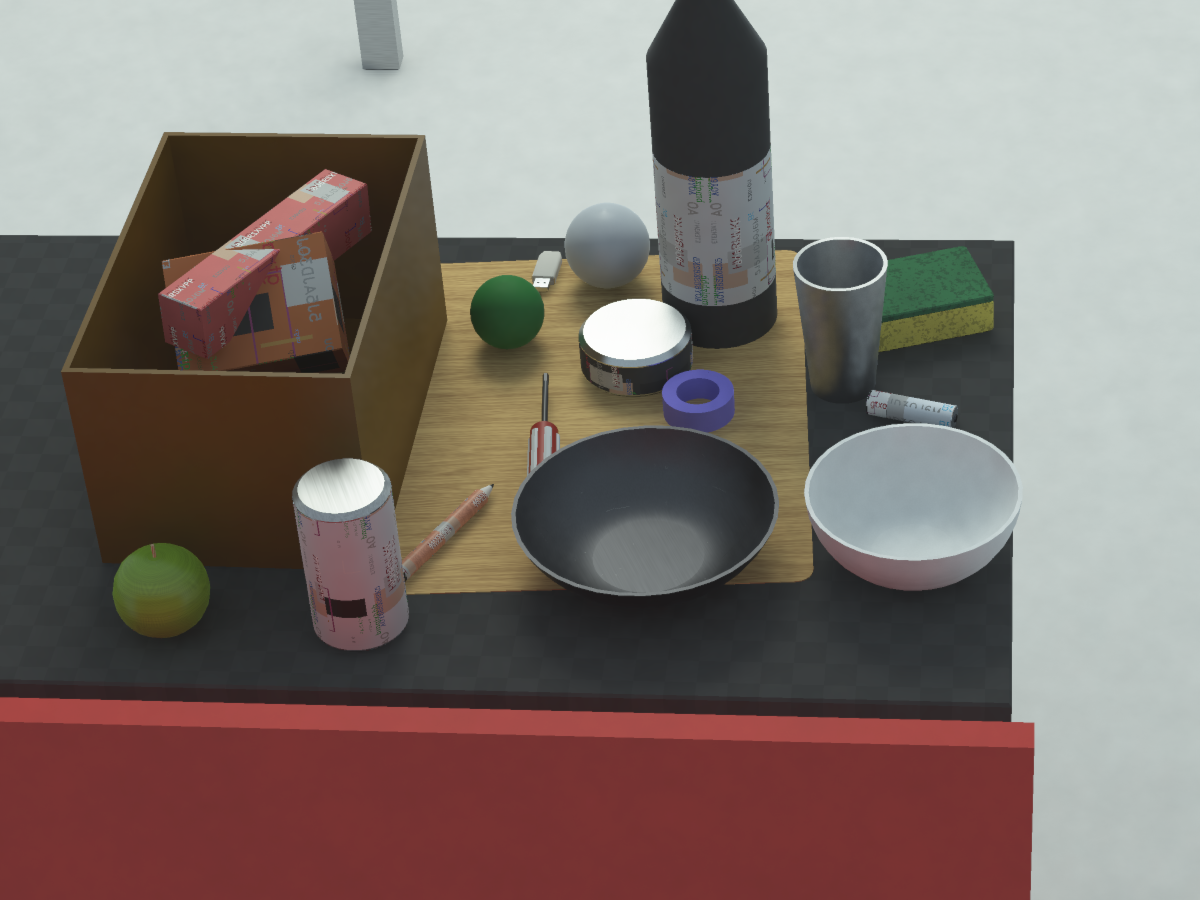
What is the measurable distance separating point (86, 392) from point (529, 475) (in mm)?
312

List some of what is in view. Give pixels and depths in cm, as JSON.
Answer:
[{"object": "battery", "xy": [911, 409], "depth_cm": 227.1}, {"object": "ball", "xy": [507, 312], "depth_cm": 234.8}]

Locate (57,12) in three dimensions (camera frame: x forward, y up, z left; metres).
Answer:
(4.056, 0.569, 0.705)

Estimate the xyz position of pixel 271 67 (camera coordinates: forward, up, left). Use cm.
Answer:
(391.1, 48.0, 41.2)

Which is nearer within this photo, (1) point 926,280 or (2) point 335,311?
(2) point 335,311

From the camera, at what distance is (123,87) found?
389.7cm

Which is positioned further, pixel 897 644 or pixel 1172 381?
pixel 1172 381

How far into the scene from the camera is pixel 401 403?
225.6 centimetres

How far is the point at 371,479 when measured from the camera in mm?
2075

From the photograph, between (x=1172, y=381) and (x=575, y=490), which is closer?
(x=575, y=490)

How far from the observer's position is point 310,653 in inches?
83.78

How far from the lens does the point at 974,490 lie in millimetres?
2179

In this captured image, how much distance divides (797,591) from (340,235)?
17.15 inches

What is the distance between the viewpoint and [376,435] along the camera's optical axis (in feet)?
7.129

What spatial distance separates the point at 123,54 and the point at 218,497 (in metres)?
1.904

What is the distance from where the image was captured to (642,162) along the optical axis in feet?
12.082

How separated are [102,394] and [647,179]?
1.607 meters

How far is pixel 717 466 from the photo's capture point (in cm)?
220.7
